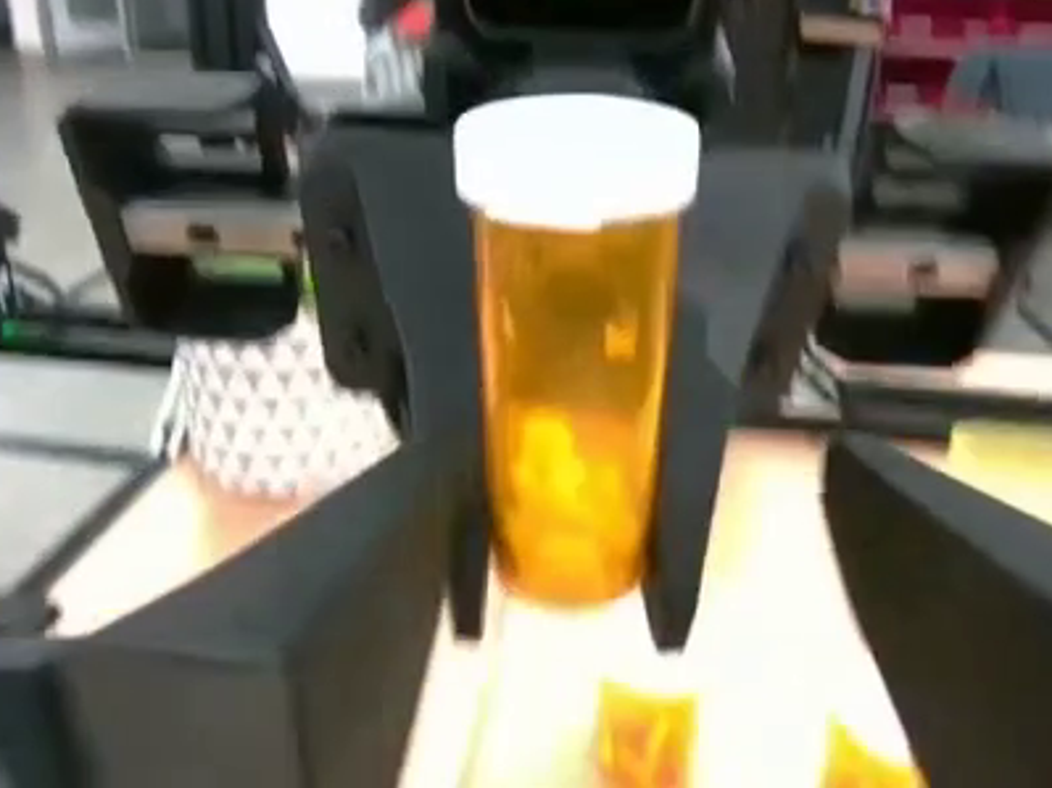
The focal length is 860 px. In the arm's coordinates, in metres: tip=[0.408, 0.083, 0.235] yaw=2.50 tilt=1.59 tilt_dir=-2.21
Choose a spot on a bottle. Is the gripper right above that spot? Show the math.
Bottle: at (565, 367)
Going straight down, the gripper lands at: (636, 463)
Gap right in the picture: about -0.010 m
Gap up in the picture: about -0.009 m (as if seen from straight overhead; perspective puts the point's pixel above the landing spot)
Picture right, in the arm's axes = (cos(yaw), sin(yaw)) = (cos(2.50), sin(2.50)) = (-0.801, 0.598)
Picture up, in the arm's axes = (-sin(yaw), cos(yaw)) = (-0.598, -0.801)
Move = gap right * picture right + gap up * picture up = -0.010 * (-0.801, 0.598) + (-0.009) * (-0.598, -0.801) = (0.013, 0.001) m
Target = tip + move = (0.408, 0.083) + (0.013, 0.001) = (0.421, 0.084) m
Length of the move = sqrt(0.013^2 + 0.001^2) = 0.013 m
Lined up (within 0.02 m)? 0.013 < 0.02, so yes
